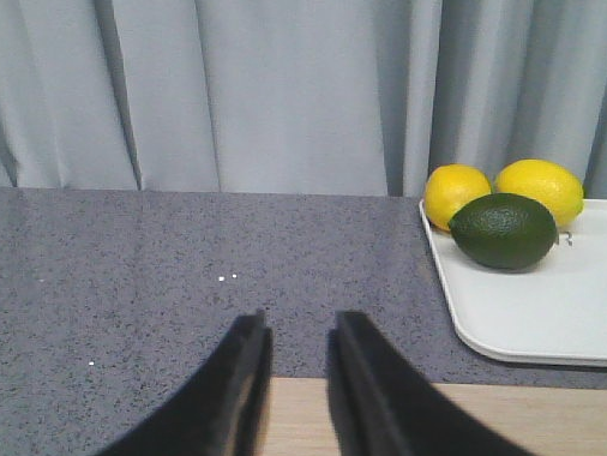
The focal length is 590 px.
camera to the tray at 584,300 longer than camera to the spot at 392,119? Answer: nope
I want the one farther from the camera, the spot at 340,352 or the spot at 157,73. Answer: spot at 157,73
Estimate how far from the lens the spot at 252,75 is. Answer in mm. Just the number. Answer: 599
